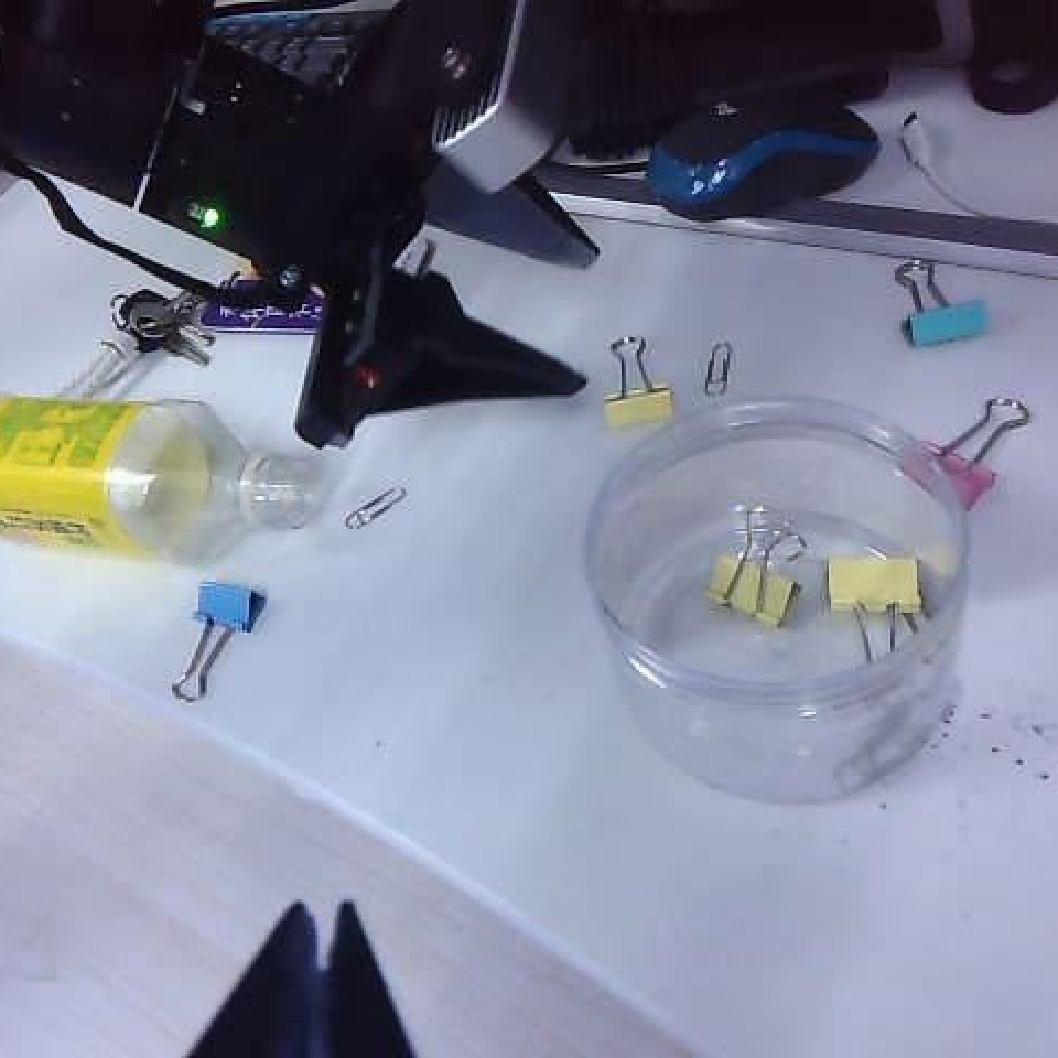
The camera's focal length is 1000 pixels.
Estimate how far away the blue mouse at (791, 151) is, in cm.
41.1
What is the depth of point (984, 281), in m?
0.384
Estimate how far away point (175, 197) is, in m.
0.295
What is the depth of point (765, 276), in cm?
42.2
